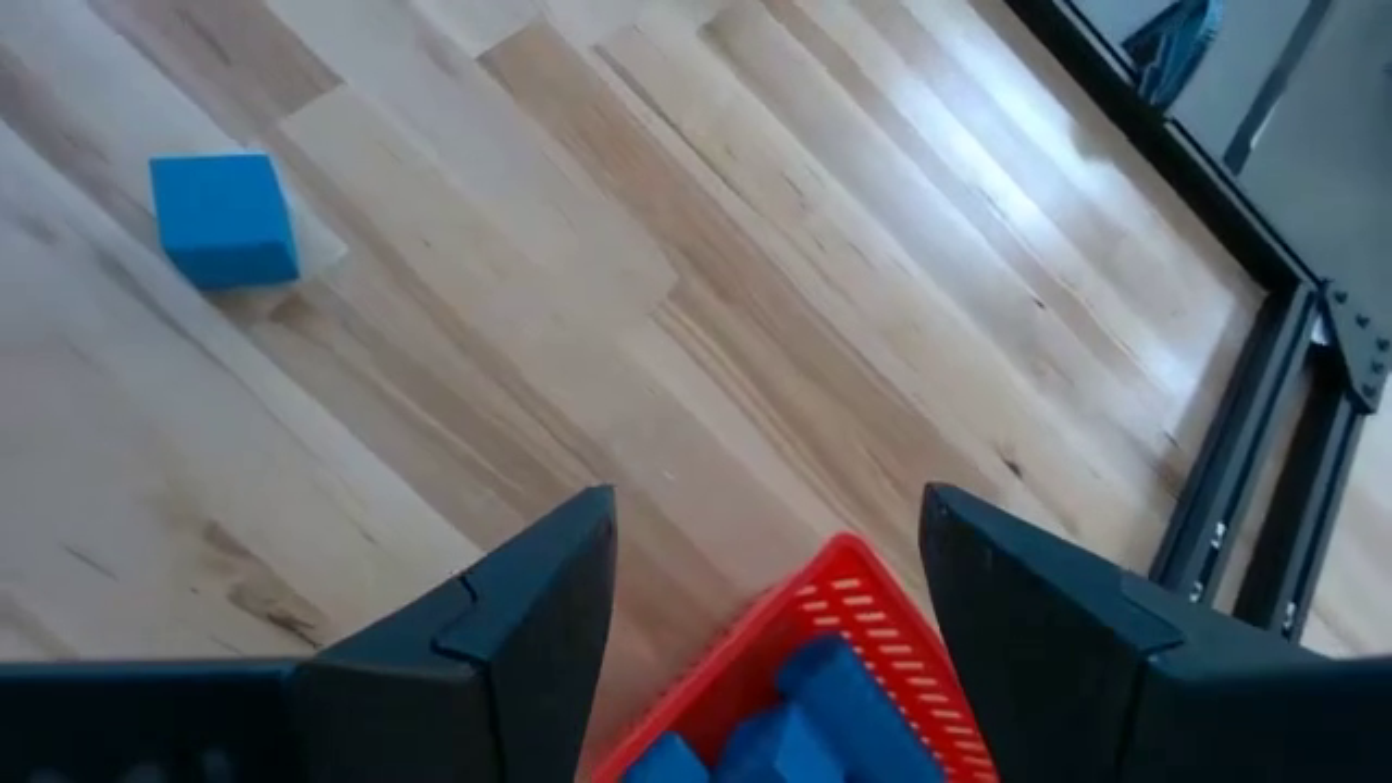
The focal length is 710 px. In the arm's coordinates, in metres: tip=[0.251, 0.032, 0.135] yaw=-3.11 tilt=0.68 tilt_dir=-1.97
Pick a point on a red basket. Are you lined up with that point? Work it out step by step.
Red basket: pixel (842, 597)
Spot straight below the gripper: (600, 547)
Gap right in the picture ≈ 0.078 m
Gap up in the picture ≈ -0.016 m
Picture right, in the arm's axes = (cos(yaw), sin(yaw)) = (cos(-3.11), sin(-3.11)) = (-1.000, -0.032)
Picture up, in the arm's axes = (-sin(yaw), cos(yaw)) = (0.032, -1.000)
Move = gap right × picture right + gap up × picture up = 0.078 × (-1.000, -0.032) + (-0.016) × (0.032, -1.000) = (-0.079, 0.014) m
Target = tip + move = (0.251, 0.032) + (-0.079, 0.014) = (0.172, 0.046) m
Distance to move = √((-0.079)² + 0.014²) = 0.080 m
Lined up (within 0.02 m)? 0.080 ≥ 0.02, so no
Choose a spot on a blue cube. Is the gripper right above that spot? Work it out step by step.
Blue cube: pixel (220, 199)
Spot straight below the gripper: (600, 547)
Gap right in the picture ≈ -0.122 m
Gap up in the picture ≈ 0.096 m
Picture right, in the arm's axes = (cos(yaw), sin(yaw)) = (cos(-3.11), sin(-3.11)) = (-1.000, -0.032)
Picture up, in the arm's axes = (-sin(yaw), cos(yaw)) = (0.032, -1.000)
Move = gap right × picture right + gap up × picture up = -0.122 × (-1.000, -0.032) + 0.096 × (0.032, -1.000) = (0.125, -0.092) m
Target = tip + move = (0.251, 0.032) + (0.125, -0.092) = (0.376, -0.060) m
Distance to move = √(0.125² + (-0.092)²) = 0.155 m
Lined up (within 0.02 m)? 0.155 ≥ 0.02, so no
